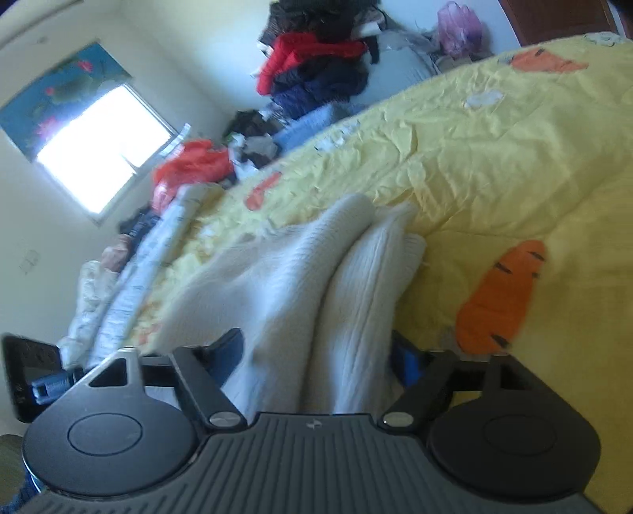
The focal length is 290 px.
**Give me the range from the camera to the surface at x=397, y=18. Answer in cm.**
around 142.5 cm

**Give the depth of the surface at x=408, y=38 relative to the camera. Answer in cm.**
around 124.5 cm

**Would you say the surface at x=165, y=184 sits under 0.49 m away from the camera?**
no

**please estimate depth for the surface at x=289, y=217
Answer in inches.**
around 16.8 in

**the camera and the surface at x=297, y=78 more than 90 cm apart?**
yes

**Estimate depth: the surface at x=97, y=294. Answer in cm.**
around 77.1 cm

